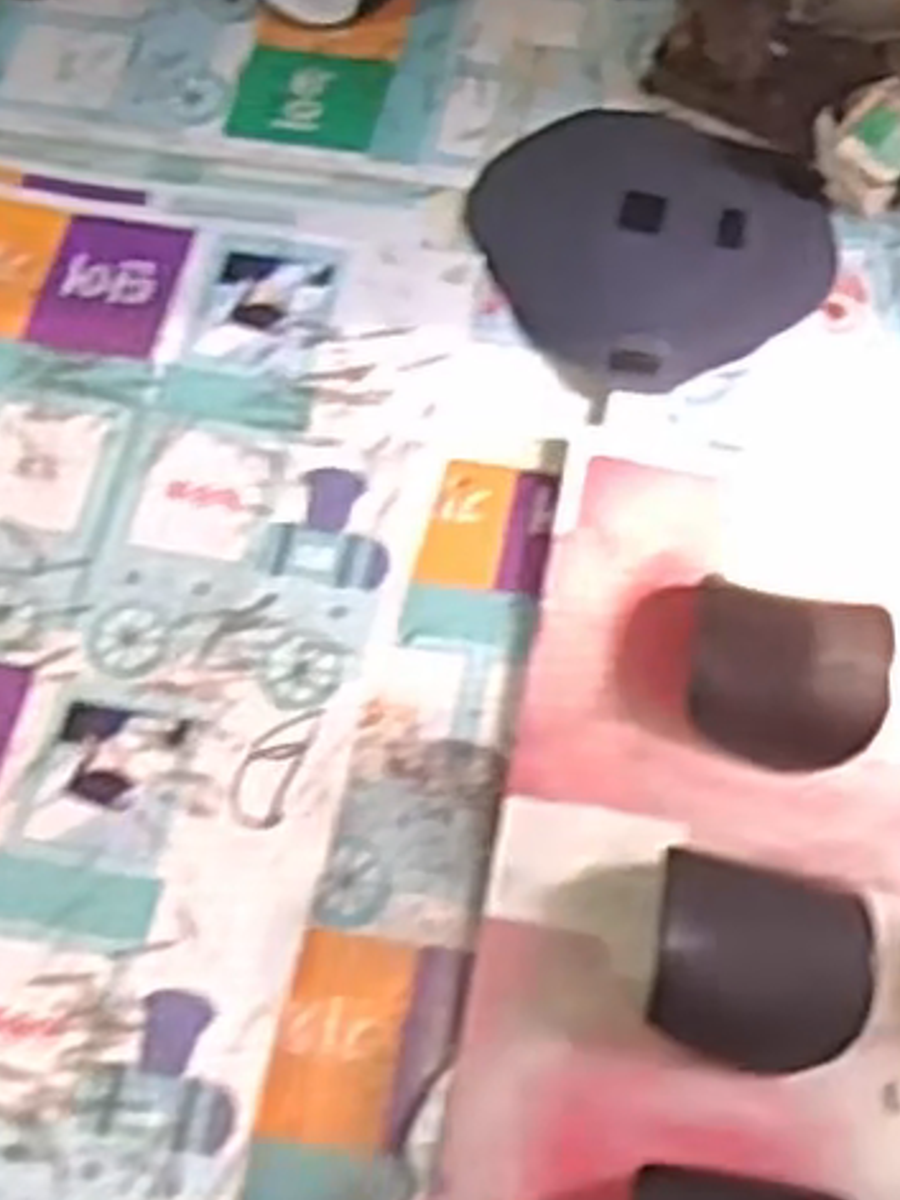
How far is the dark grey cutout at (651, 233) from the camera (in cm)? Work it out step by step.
Edges: (471, 245), (839, 247)
Actual size ≈ 19.8 cm
Size in the image = √((839 - 471)² + (247 - 245)²) = 368 px
Focal length ≈ 1680 px
Depth = focal length · actual size / size in the image = 1680 · 19.8 / 368 = 90.4 cm
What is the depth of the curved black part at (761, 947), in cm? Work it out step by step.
Edges: (652, 961), (874, 961)
Actual size ≈ 9.2 cm
Size in the image = 874 - 652 = 222 px
Depth = focal length · actual size / size in the image = 1680 · 9.2 / 222 = 69.6 cm
